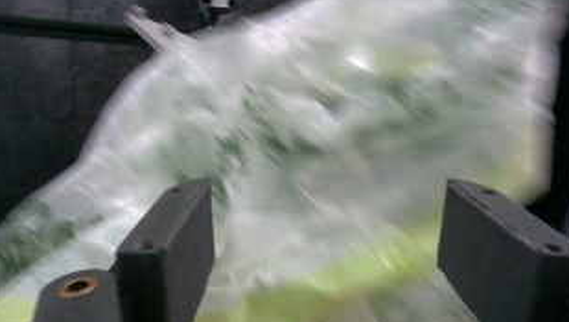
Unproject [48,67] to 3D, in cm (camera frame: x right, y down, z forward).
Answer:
(-53.7, -21.3, 93.0)

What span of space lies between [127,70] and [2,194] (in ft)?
1.412

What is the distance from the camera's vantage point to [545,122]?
1.275 m

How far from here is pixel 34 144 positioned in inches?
38.02

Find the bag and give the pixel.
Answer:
(345, 129)

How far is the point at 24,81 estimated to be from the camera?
36.44 inches

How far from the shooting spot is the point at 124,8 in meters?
0.986

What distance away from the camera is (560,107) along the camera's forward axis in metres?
1.242

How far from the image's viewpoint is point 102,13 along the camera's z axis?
977 millimetres

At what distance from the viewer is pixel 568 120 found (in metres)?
1.228

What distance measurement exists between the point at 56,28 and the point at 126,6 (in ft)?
0.598

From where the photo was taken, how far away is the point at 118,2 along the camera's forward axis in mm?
981

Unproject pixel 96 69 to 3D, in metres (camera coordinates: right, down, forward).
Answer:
(-0.439, -0.215, 0.954)
